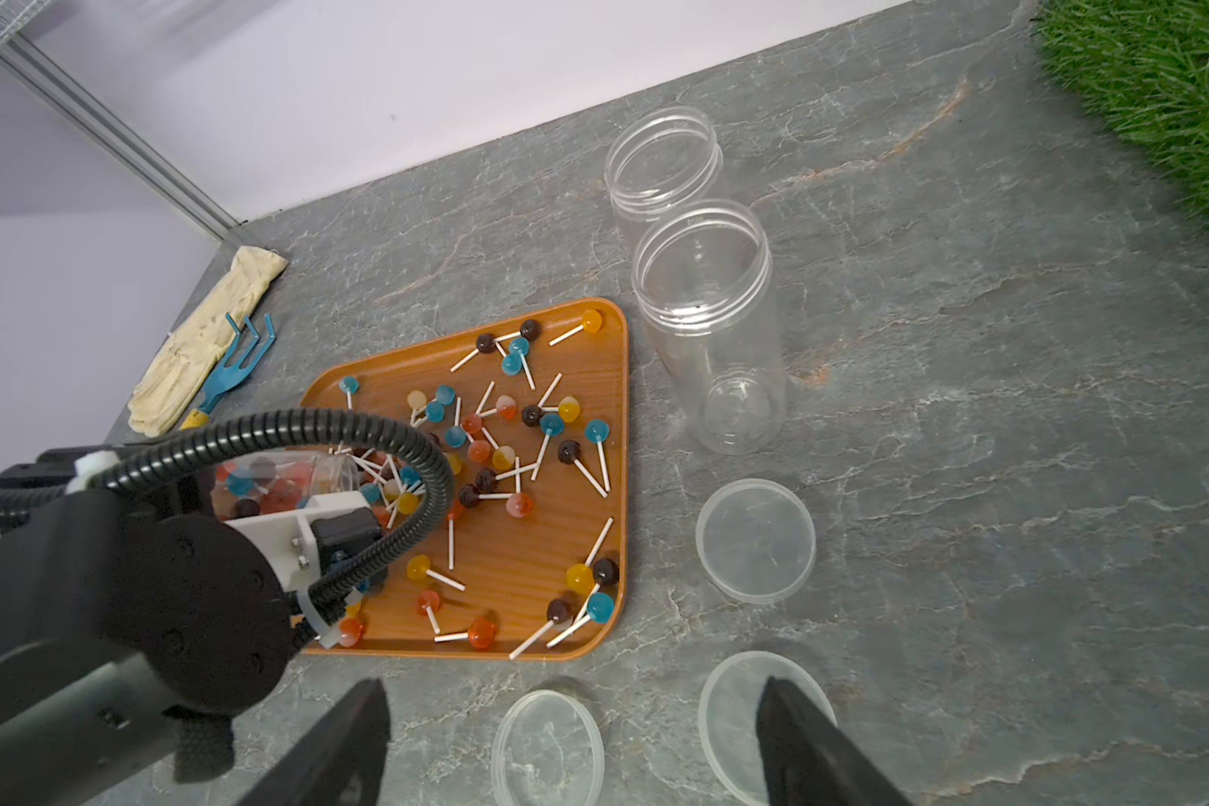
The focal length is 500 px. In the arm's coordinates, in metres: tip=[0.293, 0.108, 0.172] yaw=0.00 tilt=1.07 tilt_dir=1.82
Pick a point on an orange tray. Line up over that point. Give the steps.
Orange tray: at (523, 566)
Where the gripper would land: (716, 740)
Offset right in the image ≈ -0.099 m
Offset up in the image ≈ 0.083 m
Image right, in the arm's axes = (cos(yaw), sin(yaw)) = (cos(0.00), sin(0.00)) = (1.000, 0.000)
Image up, in the arm's axes = (-sin(yaw), cos(yaw)) = (0.000, 1.000)
Move = offset right × image right + offset up × image up = -0.099 × (1.000, 0.000) + 0.083 × (0.000, 1.000) = (-0.099, 0.083) m
New position = tip + move = (0.293, 0.108) + (-0.099, 0.083) = (0.194, 0.191) m
Length of the move = √((-0.099)² + 0.083²) = 0.129 m
Already lined up (within 0.02 m)? 0.129 ≥ 0.02, so no
